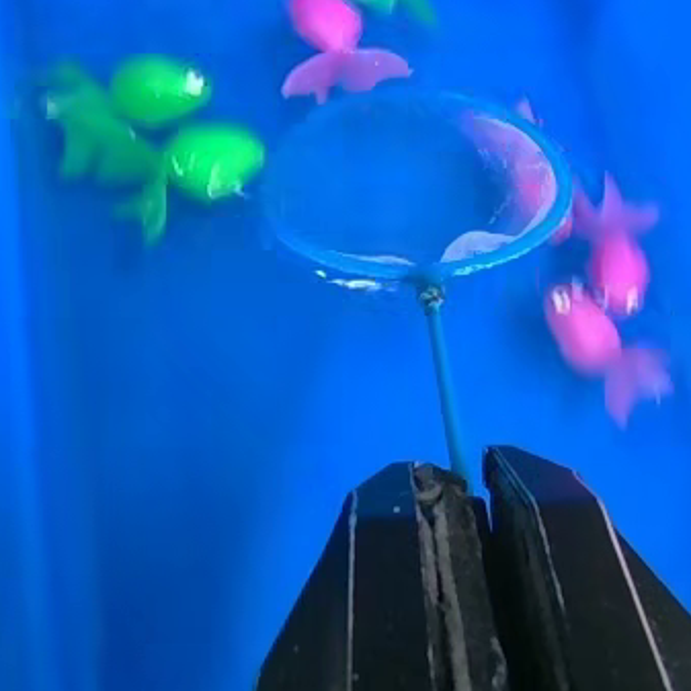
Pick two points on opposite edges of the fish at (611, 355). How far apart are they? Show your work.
Actual size ≈ 3.8 cm
Edge pixels: (555, 286), (647, 399)
Apparent size = √((647 − 555)² + (399 − 286)²) = 146 px
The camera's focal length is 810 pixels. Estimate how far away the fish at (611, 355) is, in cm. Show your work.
Distance = focal length × actual size ÷ apparent size = 810 × 3.8 ÷ 146 = 21.1 cm
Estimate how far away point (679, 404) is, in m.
0.211
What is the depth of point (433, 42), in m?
0.222
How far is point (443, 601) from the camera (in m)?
0.067
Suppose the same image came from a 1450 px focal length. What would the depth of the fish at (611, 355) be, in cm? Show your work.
Distance = focal length × actual size ÷ apparent size = 1450 × 3.8 ÷ 146 = 37.7 cm
